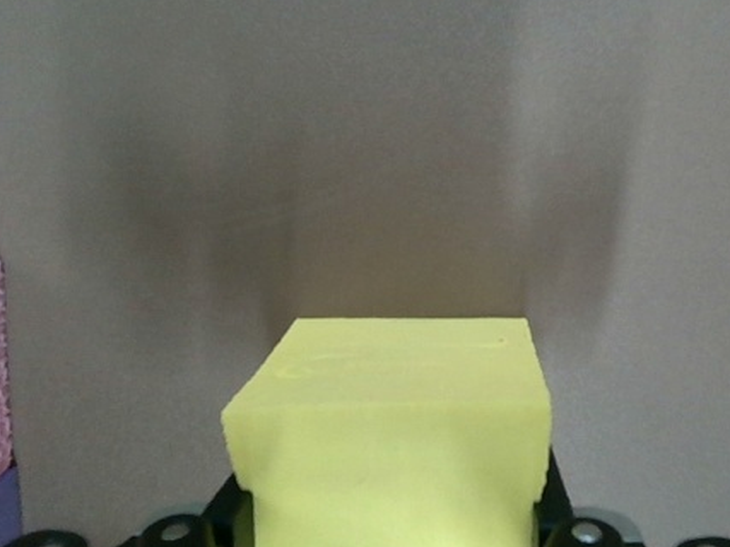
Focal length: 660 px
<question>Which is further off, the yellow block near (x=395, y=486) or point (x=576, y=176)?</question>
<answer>The farther one is point (x=576, y=176).</answer>
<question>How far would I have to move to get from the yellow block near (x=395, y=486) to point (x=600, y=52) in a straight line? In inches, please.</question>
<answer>Roughly 4.5 inches in a straight line.</answer>
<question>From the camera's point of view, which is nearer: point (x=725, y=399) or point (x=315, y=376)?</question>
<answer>Point (x=315, y=376) is nearer.</answer>
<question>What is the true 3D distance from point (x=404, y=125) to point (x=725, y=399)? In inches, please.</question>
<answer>I'd say 4.6 inches.</answer>
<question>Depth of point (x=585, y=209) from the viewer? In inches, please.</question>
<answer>Approximately 6.6 inches.</answer>
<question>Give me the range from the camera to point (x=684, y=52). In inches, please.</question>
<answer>I'd say 6.1 inches.</answer>
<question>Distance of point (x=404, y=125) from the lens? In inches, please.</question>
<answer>Maybe 6.6 inches.</answer>
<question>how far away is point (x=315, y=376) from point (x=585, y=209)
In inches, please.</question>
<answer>I'd say 3.2 inches.</answer>
